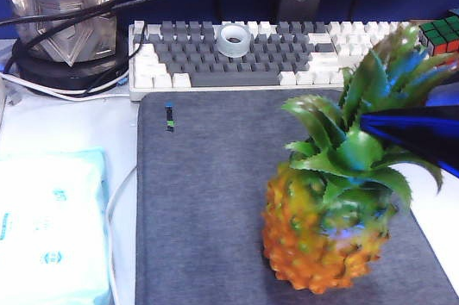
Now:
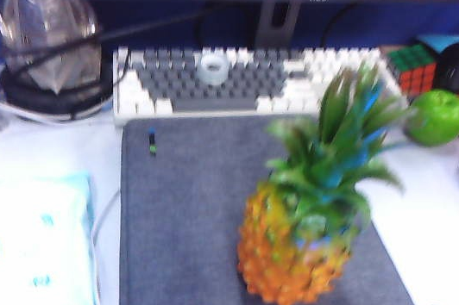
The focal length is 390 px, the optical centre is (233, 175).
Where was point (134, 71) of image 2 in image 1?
[150, 43]
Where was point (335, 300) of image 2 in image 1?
[367, 285]
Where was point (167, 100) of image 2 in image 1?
[185, 73]
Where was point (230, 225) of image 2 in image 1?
[253, 203]
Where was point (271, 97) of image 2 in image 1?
[295, 71]
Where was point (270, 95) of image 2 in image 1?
[294, 68]
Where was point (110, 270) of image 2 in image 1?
[125, 249]
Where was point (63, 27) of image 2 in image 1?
out of view
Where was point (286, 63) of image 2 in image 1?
[311, 35]
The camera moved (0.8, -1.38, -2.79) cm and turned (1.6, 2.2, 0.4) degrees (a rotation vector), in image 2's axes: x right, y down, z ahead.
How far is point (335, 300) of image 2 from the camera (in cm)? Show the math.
Match in image 1: (367, 285)
Lens distortion: small
Corrected for the turn = (367, 285) rotated by (-1.6, -2.2, -0.4) degrees = (352, 295)
Shift in x = 352 - 335 = 17 px
Pixels from centre = 352 - 233 = 119 px
Depth = (focal length * move right - pixels from centre * move ahead) / shift = (390 * 0.8 - 119 * (-2.79)) / 17 = (312 - (-332.01)) / 17 = 644.01 / 17 = 37.9 cm
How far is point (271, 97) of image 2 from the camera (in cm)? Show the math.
Match in image 1: (295, 71)
Lens distortion: small
Corrected for the turn = (295, 71) rotated by (-1.6, -2.2, -0.4) degrees = (279, 83)
Shift in y = 83 - 97 = -14 px
Pixels from centre = 83 - 175 = -92 px
Depth = (focal length * move down - pixels from centre * move ahead) / shift = (390 * (-1.38) - (-92) * (-2.79)) / (-14) = (-538.2 - 256.68) / (-14) = -794.88 / (-14) = 56.8 cm
